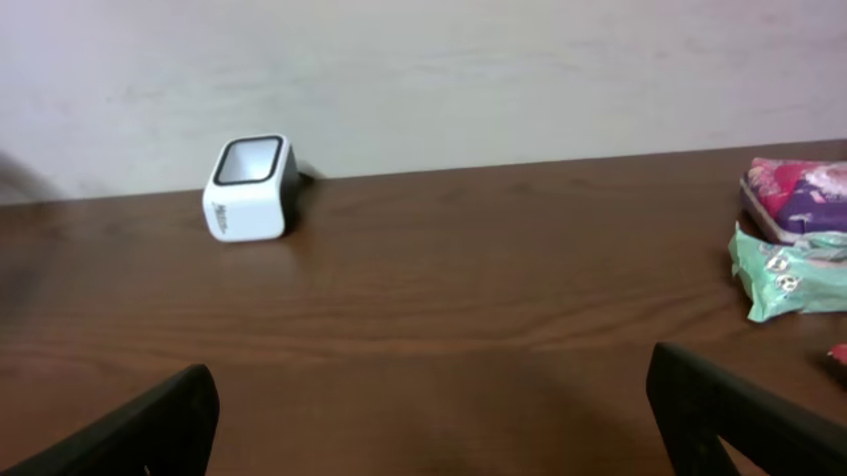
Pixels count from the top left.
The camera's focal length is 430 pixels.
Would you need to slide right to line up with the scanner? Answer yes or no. no
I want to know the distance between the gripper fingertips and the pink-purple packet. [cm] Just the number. 42.6
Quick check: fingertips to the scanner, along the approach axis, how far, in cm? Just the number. 36.8
